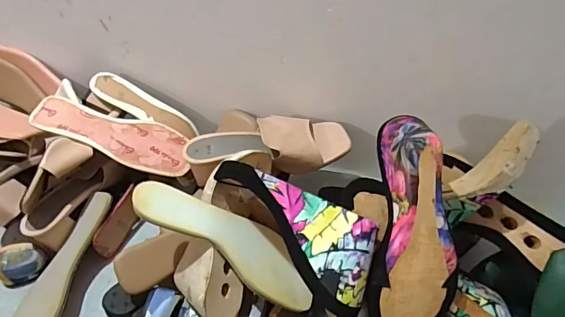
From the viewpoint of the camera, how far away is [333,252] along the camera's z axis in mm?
410

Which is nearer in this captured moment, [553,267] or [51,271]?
[553,267]

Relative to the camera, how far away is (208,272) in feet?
1.598

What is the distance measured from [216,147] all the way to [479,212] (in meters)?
0.364

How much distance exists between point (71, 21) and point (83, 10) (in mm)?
36

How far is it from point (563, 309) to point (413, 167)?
189 mm

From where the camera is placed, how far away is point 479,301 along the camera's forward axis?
0.420 meters

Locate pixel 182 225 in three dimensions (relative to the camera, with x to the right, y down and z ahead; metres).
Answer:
(-0.115, 0.078, 0.492)

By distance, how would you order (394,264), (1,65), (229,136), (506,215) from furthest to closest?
1. (1,65)
2. (229,136)
3. (506,215)
4. (394,264)

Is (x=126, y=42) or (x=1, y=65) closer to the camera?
(x=126, y=42)

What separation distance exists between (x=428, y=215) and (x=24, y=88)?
0.722 metres

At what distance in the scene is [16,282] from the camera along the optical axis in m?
0.598

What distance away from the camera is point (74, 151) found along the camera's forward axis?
598 mm

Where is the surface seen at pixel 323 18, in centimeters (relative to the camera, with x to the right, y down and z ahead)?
(5.3, -17.9, 53.5)

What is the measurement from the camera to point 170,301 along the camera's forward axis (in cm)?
53.2

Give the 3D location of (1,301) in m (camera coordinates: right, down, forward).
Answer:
(-0.389, 0.199, 0.597)

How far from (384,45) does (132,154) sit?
387 millimetres

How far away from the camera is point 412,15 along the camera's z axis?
534 mm

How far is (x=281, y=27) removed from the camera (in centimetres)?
57.2

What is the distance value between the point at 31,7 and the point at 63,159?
0.862 feet

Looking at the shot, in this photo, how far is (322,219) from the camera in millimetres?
437

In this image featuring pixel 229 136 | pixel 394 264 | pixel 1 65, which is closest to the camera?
pixel 394 264

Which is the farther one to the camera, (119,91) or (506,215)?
(119,91)
